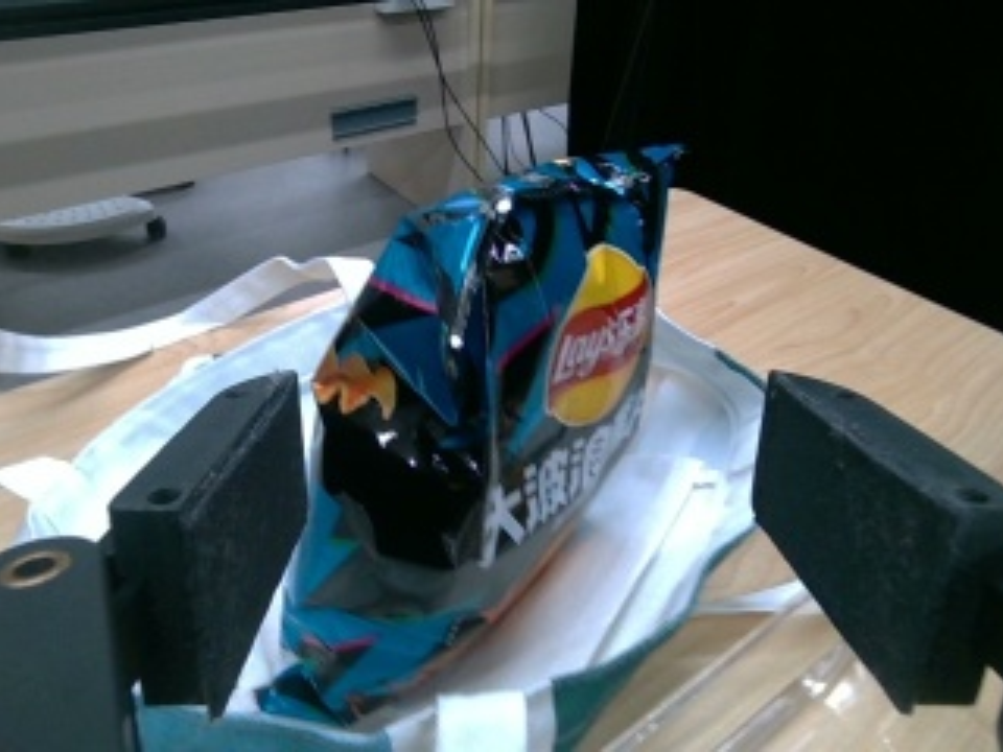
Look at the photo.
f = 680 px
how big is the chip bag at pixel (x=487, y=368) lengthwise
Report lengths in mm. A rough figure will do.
154
